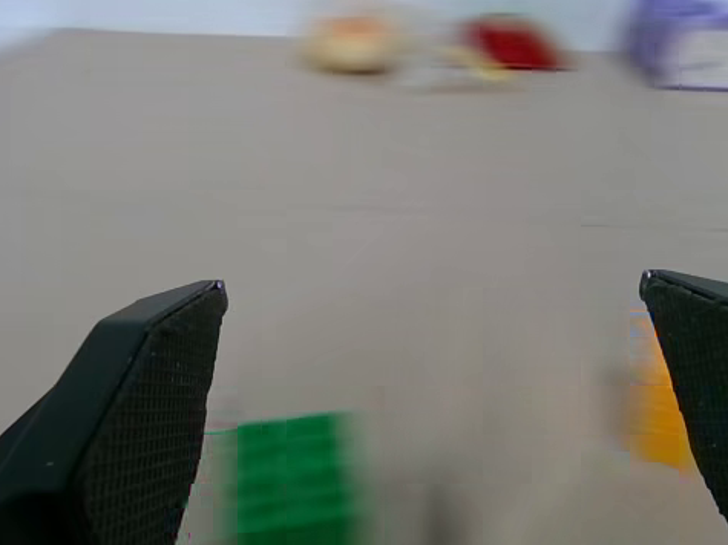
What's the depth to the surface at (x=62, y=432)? 6.2 centimeters
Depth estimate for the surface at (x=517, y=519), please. 17.0 centimeters
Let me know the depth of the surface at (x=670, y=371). 9.3 centimeters
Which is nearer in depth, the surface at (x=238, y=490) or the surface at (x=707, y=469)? The surface at (x=707, y=469)
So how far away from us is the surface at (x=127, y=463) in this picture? 6.6 centimeters
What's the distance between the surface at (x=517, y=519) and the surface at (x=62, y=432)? 14.1 centimeters
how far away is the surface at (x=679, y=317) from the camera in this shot 9.0 centimeters
